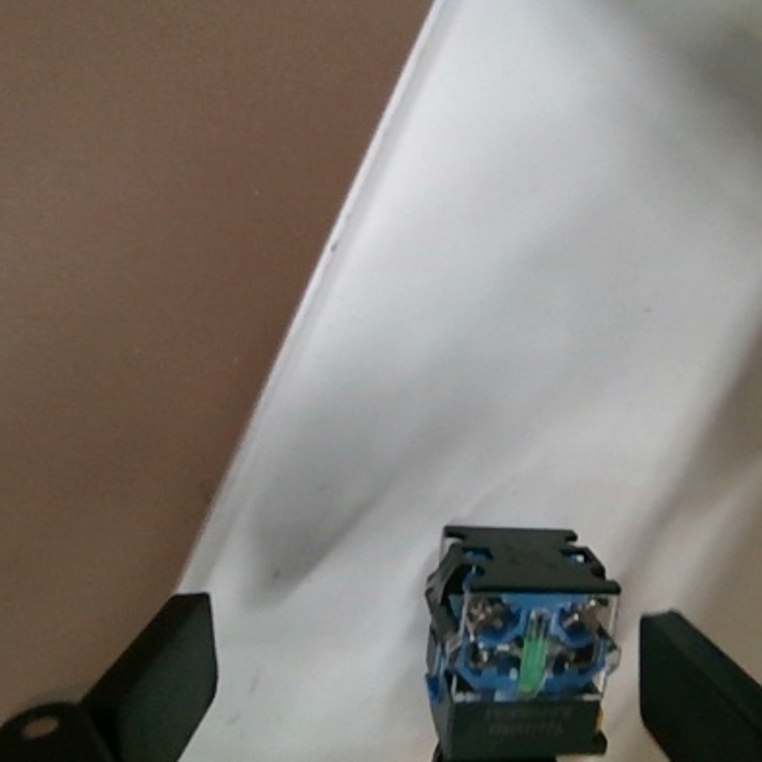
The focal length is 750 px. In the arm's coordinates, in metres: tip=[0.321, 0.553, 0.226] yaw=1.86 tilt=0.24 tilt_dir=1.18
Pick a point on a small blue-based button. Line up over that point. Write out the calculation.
Small blue-based button: pixel (525, 664)
Going straight down, the gripper lands at: (433, 602)
Error right in the image ~ 0.016 m
Error up in the image ~ -0.004 m
Image right, in the arm's axes = (cos(yaw), sin(yaw)) = (cos(1.86), sin(1.86)) = (-0.285, 0.958)
Image up, in the arm's axes = (-sin(yaw), cos(yaw)) = (-0.958, -0.285)
Move = error right * image right + error up * image up = 0.016 * (-0.285, 0.958) + (-0.004) * (-0.958, -0.285) = (-0.001, 0.016) m
Target = tip + move = (0.321, 0.553) + (-0.001, 0.016) = (0.320, 0.569) m
Distance to move = sqrt((-0.001)**2 + 0.016**2) = 0.016 m
Lined up already (within 0.02 m)? 0.016 < 0.02, so yes
